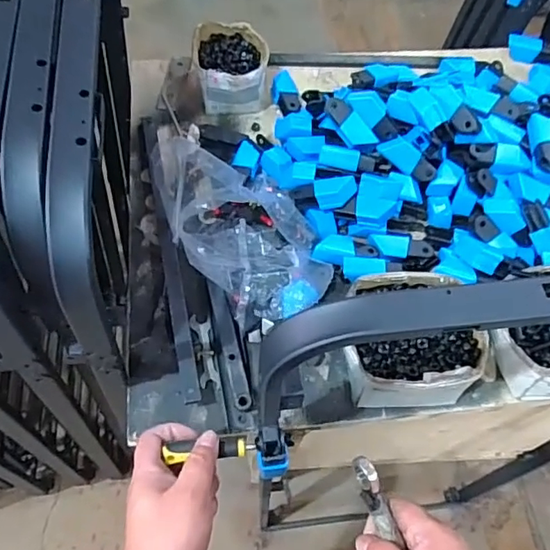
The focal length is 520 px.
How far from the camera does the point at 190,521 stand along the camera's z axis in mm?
405

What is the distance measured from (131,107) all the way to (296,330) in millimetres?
601

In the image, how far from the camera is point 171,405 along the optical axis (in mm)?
618

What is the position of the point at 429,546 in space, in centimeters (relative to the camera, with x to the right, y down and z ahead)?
(12.0, 21.1, 40.8)

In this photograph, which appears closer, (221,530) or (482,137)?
(482,137)

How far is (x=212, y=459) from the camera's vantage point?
443mm

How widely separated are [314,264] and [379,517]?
0.330 metres

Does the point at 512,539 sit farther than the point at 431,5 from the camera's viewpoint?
No

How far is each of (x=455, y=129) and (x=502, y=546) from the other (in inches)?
39.67

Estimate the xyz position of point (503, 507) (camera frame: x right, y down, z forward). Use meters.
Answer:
(0.549, 0.557, 1.259)

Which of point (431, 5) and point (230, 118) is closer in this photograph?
point (230, 118)

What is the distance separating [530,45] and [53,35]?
2.700 ft

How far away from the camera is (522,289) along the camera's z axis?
35.1 centimetres

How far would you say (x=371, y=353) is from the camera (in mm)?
610

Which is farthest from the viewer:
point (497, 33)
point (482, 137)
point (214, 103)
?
point (497, 33)

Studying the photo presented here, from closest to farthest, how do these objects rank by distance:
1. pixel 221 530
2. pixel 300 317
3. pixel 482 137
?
1. pixel 300 317
2. pixel 482 137
3. pixel 221 530

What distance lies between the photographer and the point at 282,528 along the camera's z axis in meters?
1.213

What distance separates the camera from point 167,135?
0.797 m

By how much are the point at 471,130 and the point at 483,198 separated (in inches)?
3.69

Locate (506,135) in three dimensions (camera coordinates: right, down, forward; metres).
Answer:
(0.323, -0.194, 0.733)

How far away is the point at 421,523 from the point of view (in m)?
0.423

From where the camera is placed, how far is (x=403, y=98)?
0.733 meters

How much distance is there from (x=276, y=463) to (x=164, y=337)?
0.226m
